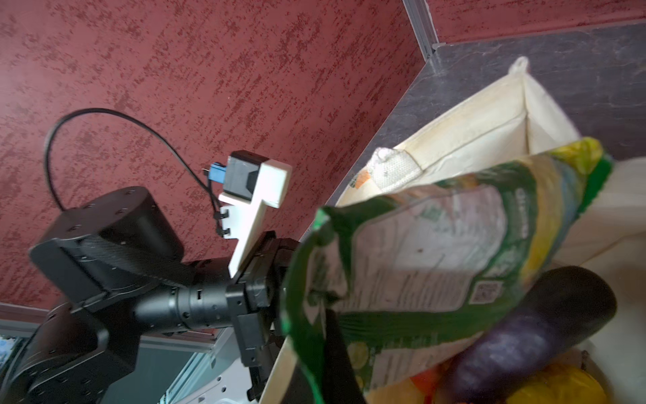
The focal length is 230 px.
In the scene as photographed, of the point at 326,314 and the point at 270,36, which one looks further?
the point at 270,36

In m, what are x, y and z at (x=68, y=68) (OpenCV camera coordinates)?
(-0.378, -0.180, 0.342)

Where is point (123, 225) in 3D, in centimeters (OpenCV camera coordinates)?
(-13.2, 1.8, 15.3)

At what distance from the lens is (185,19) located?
38.7cm

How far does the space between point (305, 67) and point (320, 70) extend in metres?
0.038

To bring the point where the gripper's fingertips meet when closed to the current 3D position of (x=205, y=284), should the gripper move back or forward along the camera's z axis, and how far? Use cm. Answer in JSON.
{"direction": "forward", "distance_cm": 8.9}

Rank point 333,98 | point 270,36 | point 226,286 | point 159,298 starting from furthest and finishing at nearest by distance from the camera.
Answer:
point 333,98, point 270,36, point 159,298, point 226,286

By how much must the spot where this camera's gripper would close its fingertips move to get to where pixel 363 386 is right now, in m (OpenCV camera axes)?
(0.021, 0.031, 0.009)

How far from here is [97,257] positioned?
15.0cm

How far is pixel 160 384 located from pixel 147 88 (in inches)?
27.40

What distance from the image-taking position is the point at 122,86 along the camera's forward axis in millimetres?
378

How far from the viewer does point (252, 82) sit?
47.4 centimetres

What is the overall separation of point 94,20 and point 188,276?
1.346 ft

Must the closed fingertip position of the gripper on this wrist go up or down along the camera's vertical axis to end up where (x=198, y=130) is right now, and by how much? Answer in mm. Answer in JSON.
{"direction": "up", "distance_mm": 173}

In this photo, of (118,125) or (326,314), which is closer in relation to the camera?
(326,314)

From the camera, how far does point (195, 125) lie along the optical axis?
1.477 feet

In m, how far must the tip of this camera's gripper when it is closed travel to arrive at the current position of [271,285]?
0.082

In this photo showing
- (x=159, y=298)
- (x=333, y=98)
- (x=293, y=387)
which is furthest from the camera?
(x=333, y=98)

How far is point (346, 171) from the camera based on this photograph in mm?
689

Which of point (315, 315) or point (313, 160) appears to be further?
point (313, 160)

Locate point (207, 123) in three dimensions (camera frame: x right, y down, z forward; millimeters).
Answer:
(-226, -138, 458)

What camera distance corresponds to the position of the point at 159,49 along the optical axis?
38.5cm

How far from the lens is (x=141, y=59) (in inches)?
14.84

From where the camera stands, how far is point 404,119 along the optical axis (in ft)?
1.904

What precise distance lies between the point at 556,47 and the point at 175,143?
0.736 meters

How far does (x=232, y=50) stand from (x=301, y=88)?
0.158 metres

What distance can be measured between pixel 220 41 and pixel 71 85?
238 millimetres
